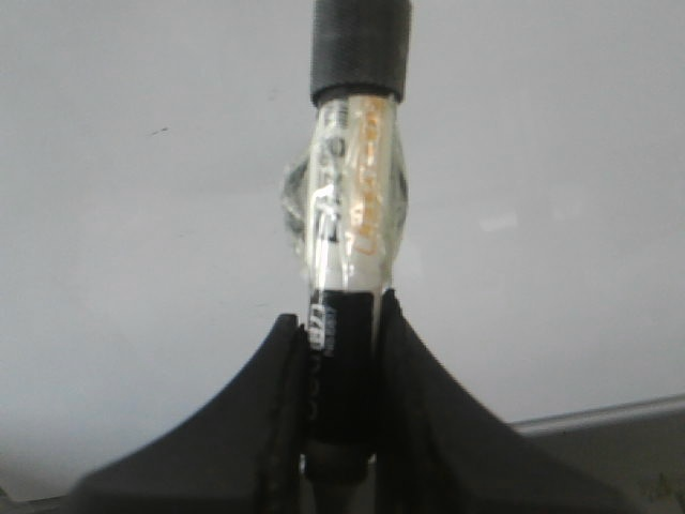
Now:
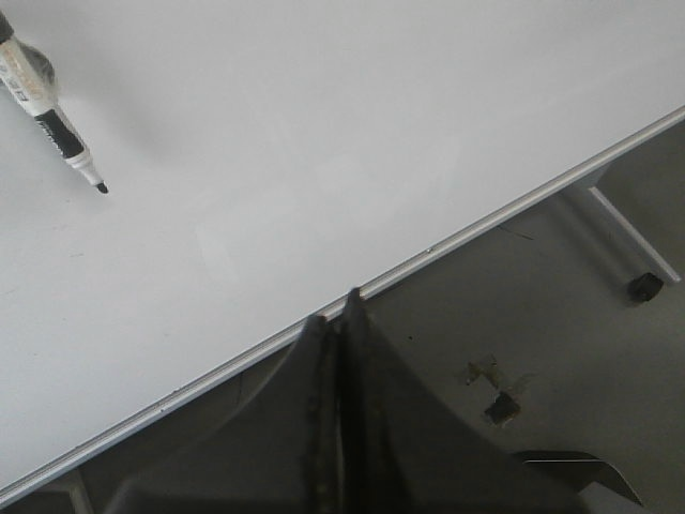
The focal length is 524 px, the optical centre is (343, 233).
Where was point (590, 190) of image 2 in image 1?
out of view
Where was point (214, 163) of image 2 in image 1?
[513, 226]
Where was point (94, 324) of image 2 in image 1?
hidden
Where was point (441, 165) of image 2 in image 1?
out of view
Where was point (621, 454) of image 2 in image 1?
out of view
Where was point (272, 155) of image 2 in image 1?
[584, 231]
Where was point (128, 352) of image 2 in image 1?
hidden
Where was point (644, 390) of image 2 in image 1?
out of view
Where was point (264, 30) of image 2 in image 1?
[644, 83]
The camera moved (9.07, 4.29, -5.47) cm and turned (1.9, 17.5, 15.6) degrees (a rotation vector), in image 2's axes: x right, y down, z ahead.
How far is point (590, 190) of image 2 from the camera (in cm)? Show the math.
In image 1: out of view, so can't triangulate
Estimated depth ≈ 124.1 cm
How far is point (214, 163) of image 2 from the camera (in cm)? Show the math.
In image 1: (513, 226)
Lens distortion: small
Without the rotation = (513, 226) rotated by (-1.9, -17.5, -15.6) degrees = (344, 221)
Disparity in x = 344 - 214 = 130 px
Pixels from centre = 344 - 343 = 1 px
Depth = (focal length × move right - pixels from centre × move ahead) / disparity = (524 × 9.07 - 1 × (-5.47)) / 130 = (4752.68 - (-5.47)) / 130 = 4758.15 / 130 = 36.6 cm
